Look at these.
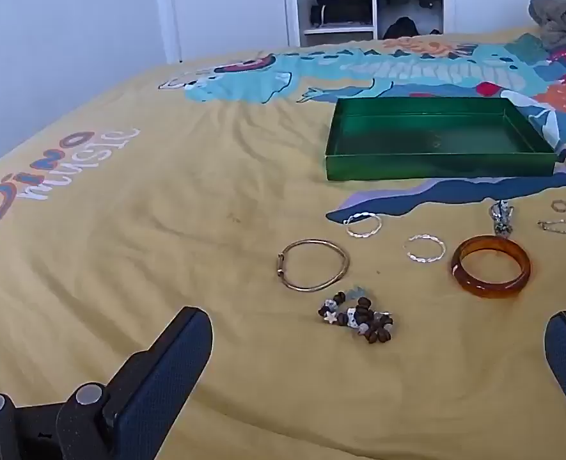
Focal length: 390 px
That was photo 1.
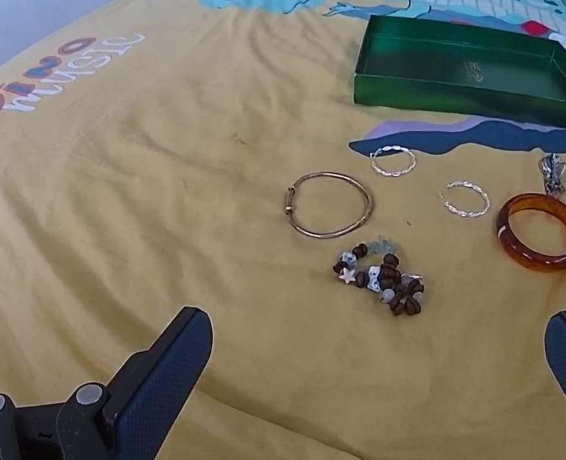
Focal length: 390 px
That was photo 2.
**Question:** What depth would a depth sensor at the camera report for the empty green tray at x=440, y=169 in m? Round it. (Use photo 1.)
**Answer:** 0.45 metres from the camera.

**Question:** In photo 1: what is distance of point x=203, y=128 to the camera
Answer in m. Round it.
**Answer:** That's 0.70 metres.

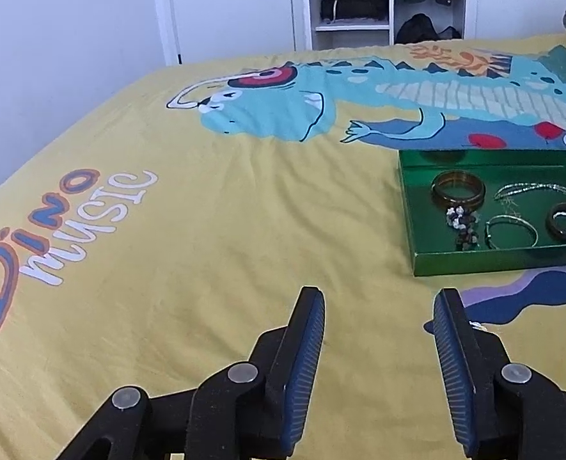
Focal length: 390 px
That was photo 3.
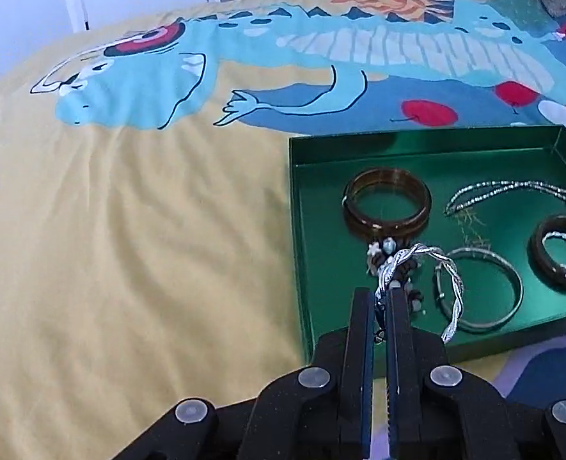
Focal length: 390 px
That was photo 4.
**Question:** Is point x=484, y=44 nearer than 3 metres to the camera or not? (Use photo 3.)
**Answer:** Yep.

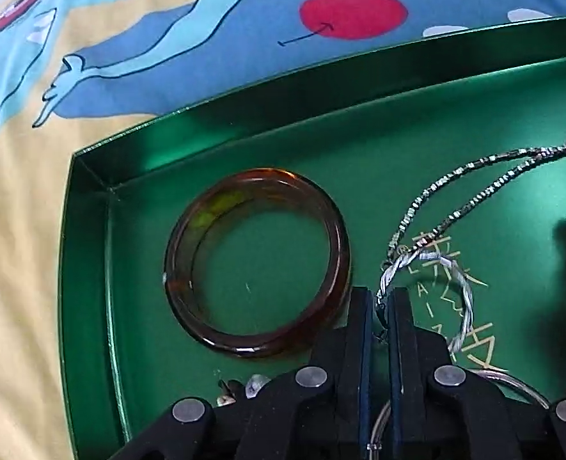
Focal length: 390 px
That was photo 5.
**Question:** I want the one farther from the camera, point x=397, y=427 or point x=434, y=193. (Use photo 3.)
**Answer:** Point x=434, y=193.

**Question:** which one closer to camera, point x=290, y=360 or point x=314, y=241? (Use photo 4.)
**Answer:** Point x=290, y=360, it seems.

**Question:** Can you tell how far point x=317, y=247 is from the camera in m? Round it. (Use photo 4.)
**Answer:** The depth is 0.31 metres.

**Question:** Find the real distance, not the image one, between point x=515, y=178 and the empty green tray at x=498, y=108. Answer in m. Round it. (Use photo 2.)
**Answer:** 0.10 metres or so.

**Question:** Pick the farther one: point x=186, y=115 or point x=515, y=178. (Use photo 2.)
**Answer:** Point x=186, y=115 is the farther one.

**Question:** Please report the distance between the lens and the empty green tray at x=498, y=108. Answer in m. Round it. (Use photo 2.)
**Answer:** 0.35 metres from the camera.

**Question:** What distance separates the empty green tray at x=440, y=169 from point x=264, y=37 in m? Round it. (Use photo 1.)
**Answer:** Somewhere around 2.23 metres.

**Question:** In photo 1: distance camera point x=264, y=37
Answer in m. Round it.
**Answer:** 2.32 metres from the camera.

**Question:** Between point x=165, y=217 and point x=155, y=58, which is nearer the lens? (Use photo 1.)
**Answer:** Looks like point x=165, y=217.

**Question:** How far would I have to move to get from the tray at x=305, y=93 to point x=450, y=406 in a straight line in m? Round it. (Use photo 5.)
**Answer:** About 0.14 metres.

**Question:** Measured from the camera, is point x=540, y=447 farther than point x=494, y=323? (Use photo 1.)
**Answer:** Nope.

